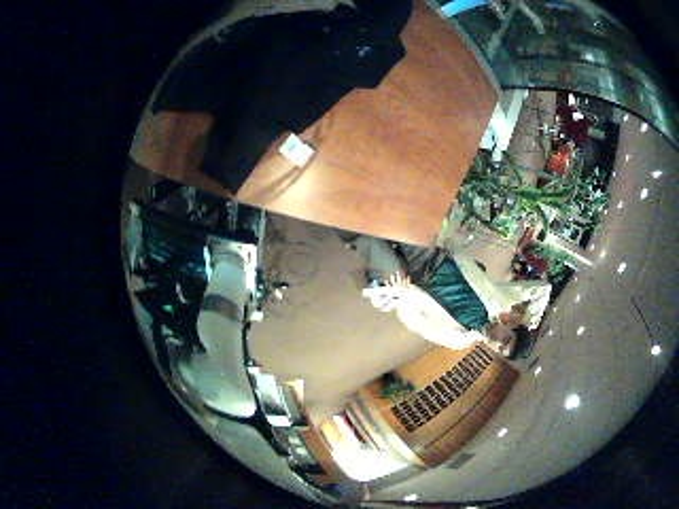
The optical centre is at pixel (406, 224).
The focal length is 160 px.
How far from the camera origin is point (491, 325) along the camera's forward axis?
2.356ft

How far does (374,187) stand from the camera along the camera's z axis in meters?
0.333

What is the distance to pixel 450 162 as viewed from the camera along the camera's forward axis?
429 mm

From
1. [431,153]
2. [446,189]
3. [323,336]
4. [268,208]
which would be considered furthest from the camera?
[323,336]

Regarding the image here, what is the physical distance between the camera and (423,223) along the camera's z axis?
0.463m

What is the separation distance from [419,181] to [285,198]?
298 millimetres

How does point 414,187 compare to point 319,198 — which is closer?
point 319,198

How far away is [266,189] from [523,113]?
3.512 meters

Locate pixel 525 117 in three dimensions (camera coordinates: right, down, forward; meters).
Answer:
(2.154, -1.946, 2.118)

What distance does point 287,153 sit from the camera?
20.9 cm

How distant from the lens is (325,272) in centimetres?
118.4

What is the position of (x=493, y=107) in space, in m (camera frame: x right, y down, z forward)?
(0.302, -0.410, 0.434)

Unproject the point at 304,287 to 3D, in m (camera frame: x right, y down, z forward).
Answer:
(-0.842, 0.519, 1.109)

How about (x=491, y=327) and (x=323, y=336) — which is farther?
(x=323, y=336)

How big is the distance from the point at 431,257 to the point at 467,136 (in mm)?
631

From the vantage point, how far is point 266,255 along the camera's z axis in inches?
33.71

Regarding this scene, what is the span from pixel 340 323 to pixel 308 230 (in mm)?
1157

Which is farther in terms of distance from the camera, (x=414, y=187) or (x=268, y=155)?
(x=414, y=187)

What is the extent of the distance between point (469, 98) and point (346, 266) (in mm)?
1361

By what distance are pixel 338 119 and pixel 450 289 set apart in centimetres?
86.3

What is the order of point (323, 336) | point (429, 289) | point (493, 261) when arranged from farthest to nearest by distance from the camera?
point (493, 261)
point (323, 336)
point (429, 289)

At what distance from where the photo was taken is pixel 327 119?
0.226 meters

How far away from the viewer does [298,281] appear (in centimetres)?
106.0
